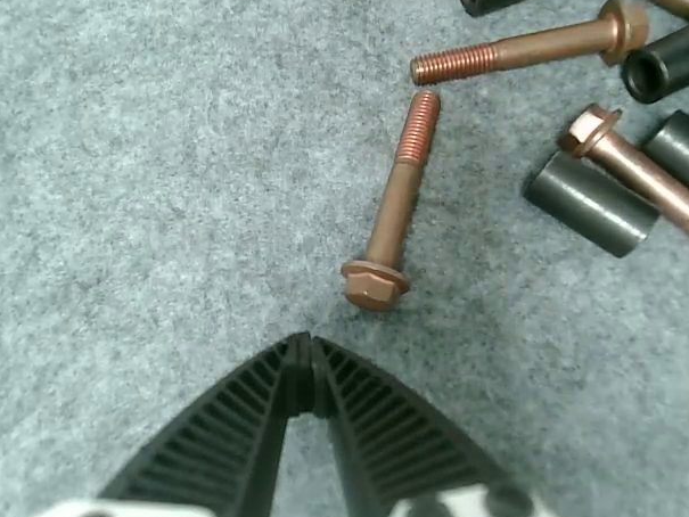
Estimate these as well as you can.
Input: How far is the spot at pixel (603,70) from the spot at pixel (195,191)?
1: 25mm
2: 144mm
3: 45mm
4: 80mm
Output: 2
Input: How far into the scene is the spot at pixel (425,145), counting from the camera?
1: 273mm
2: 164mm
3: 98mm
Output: 2
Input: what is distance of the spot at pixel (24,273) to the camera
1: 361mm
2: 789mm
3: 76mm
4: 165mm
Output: 4
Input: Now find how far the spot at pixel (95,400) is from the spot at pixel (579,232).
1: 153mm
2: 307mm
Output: 1
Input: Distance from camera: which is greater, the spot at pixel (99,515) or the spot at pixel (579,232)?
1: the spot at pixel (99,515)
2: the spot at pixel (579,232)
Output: 2
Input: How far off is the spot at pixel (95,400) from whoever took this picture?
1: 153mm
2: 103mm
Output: 1
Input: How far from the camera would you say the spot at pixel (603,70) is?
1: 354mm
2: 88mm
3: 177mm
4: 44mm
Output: 3
